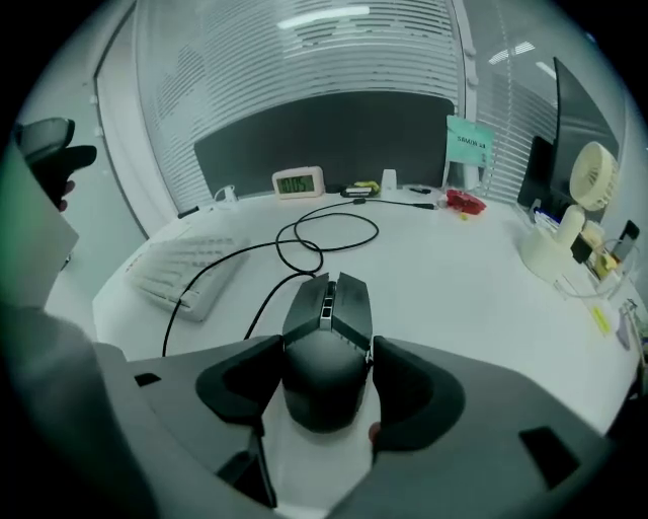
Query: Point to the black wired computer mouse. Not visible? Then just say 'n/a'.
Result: (326, 350)
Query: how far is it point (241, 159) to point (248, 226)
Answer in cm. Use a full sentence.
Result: The distance separating point (241, 159) and point (248, 226) is roughly 28.7 cm.
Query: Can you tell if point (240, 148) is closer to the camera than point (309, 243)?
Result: No.
